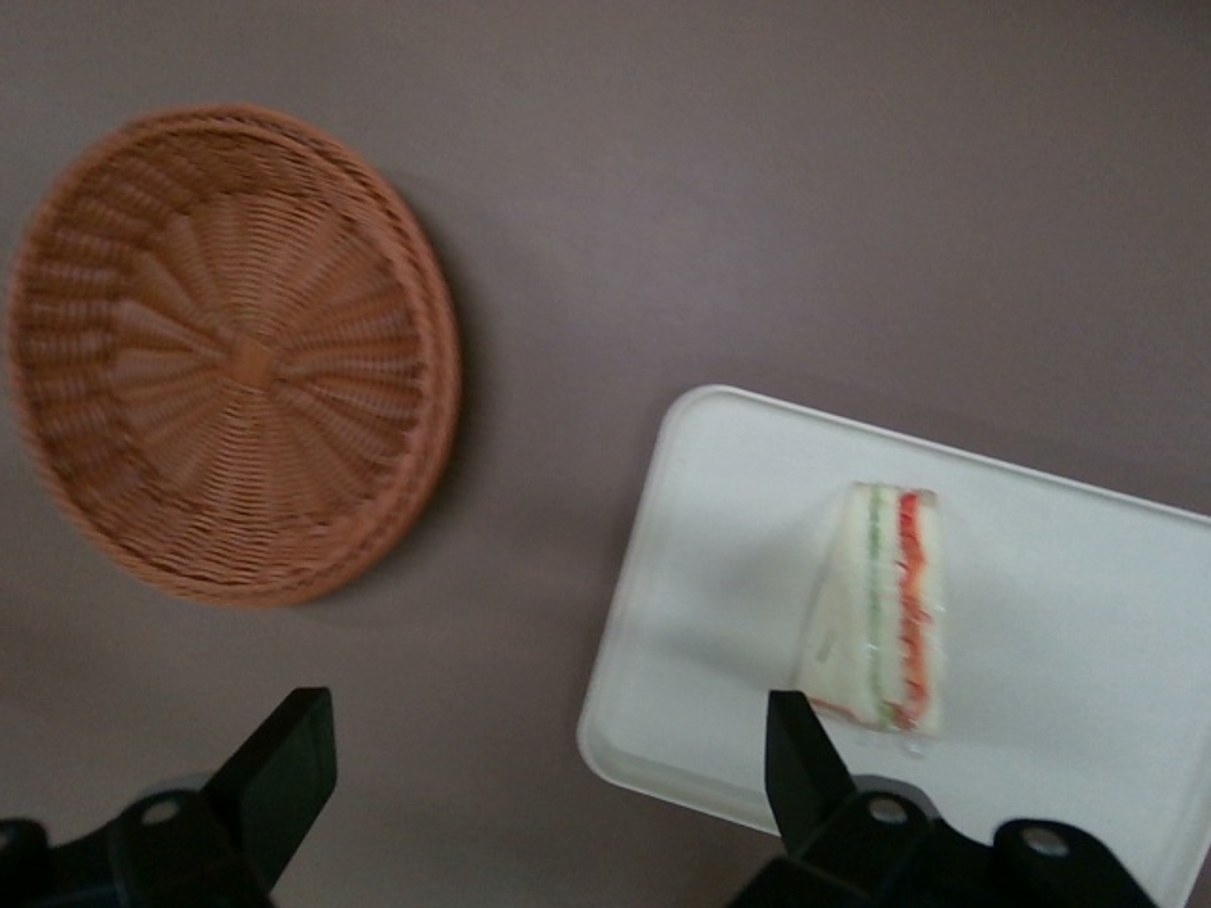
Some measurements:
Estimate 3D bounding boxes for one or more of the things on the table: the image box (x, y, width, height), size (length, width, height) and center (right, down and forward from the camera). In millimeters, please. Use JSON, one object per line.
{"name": "brown wicker basket", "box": [9, 106, 451, 499], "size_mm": [282, 278, 59], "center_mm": [-221, -53, 456]}

